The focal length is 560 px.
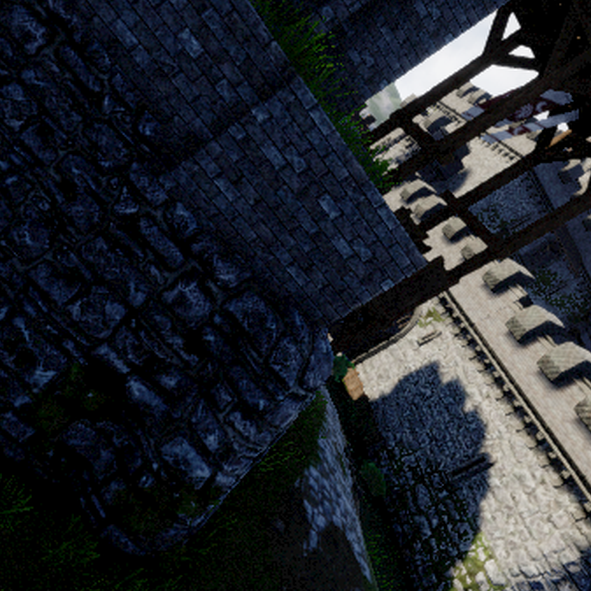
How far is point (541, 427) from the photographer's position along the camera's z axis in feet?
92.8

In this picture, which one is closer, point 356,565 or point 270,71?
point 270,71

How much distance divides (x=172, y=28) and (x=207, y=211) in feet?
7.84

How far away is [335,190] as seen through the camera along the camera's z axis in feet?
24.9

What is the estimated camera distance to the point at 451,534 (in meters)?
27.7

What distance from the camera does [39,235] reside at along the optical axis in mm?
6894

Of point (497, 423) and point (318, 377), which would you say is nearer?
point (318, 377)

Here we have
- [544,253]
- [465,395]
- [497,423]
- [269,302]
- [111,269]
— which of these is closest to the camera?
[111,269]

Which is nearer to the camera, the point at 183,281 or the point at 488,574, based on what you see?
the point at 183,281

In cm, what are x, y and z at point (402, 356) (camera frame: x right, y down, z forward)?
(617, 347, 3588)

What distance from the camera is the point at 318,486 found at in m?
14.1

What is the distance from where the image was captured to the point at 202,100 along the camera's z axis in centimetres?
668

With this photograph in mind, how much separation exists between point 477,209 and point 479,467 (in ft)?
99.6

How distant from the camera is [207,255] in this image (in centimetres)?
769

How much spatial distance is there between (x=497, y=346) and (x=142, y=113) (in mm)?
28769

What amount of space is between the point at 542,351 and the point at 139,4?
28838mm

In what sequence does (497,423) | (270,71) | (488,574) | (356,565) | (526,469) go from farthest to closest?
(497,423) > (526,469) > (488,574) > (356,565) > (270,71)

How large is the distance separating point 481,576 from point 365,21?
23.3 metres

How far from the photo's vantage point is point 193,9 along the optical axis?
238 inches

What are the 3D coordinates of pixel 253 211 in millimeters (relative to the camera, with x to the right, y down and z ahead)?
(-592, -1161, 7559)

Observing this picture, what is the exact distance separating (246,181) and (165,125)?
4.23 ft

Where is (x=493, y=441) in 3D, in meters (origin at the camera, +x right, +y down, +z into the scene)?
(9.10, 6.65, 29.47)

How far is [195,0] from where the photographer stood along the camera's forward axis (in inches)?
236
